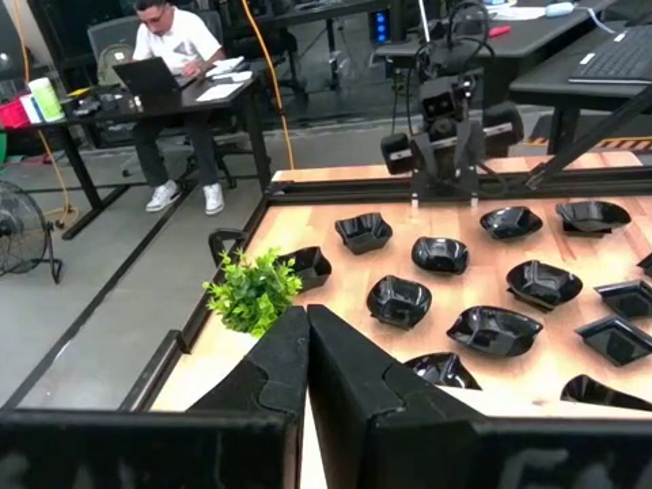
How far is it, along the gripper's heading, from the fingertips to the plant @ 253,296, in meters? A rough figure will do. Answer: 0.40
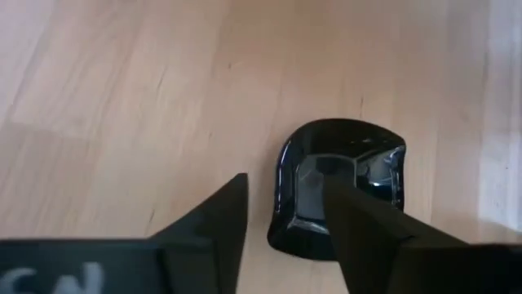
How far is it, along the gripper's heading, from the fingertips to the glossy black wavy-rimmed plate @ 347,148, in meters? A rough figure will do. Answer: 0.05
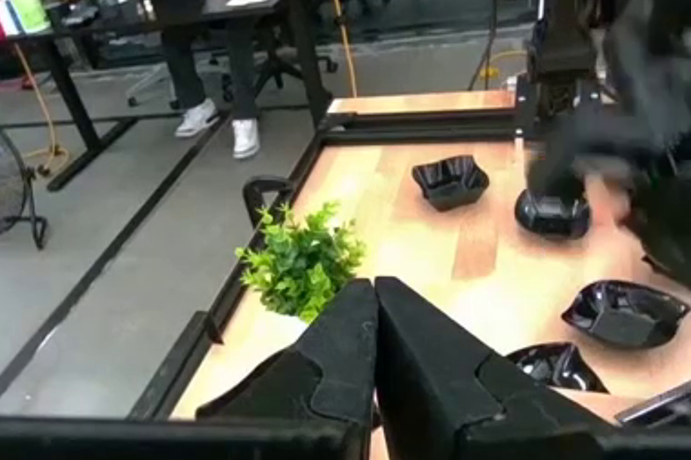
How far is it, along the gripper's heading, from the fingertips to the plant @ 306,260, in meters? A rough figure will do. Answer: 0.40
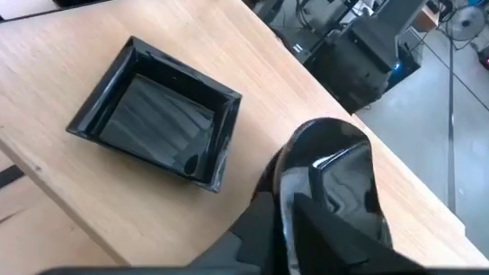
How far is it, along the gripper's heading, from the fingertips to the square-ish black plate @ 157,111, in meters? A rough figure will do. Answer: 0.04
